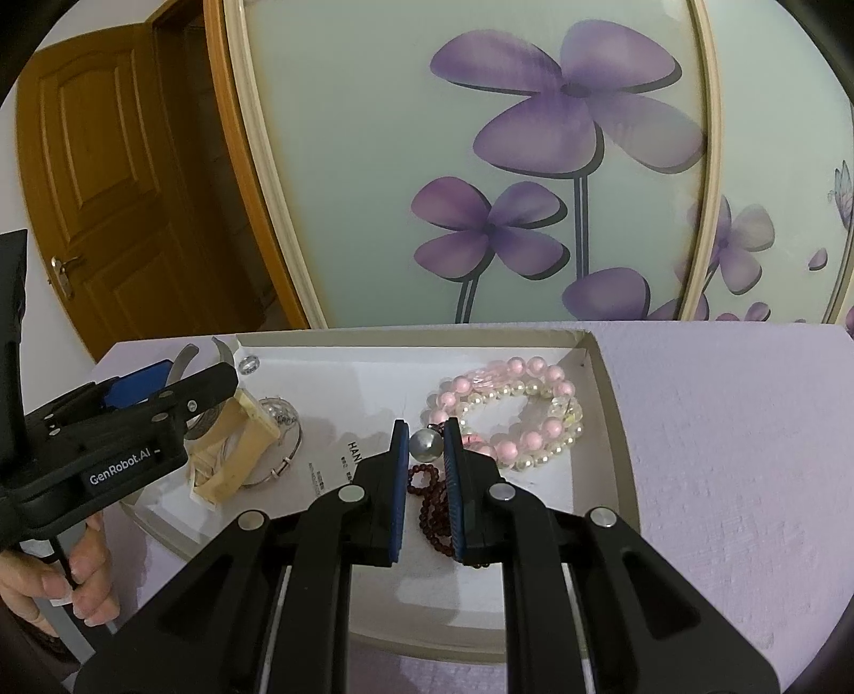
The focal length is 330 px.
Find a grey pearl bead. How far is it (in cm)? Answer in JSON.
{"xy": [426, 443], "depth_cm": 12.2}
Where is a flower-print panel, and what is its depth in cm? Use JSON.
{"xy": [374, 160], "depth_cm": 48.1}
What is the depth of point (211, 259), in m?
1.41
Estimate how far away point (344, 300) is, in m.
0.68
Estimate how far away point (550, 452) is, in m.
0.16
